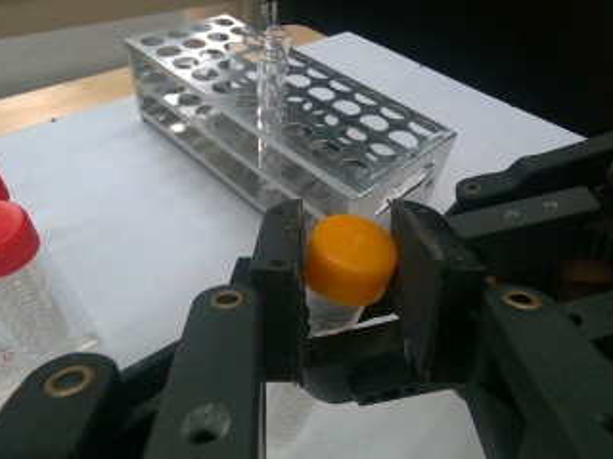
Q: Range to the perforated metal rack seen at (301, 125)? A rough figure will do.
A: 0.26 metres
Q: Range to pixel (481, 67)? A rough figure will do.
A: 1.05 metres
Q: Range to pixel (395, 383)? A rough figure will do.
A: 0.10 metres
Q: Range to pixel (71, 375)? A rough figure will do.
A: 0.06 metres
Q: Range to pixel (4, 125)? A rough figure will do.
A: 0.38 metres
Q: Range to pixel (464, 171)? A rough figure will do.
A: 0.37 metres
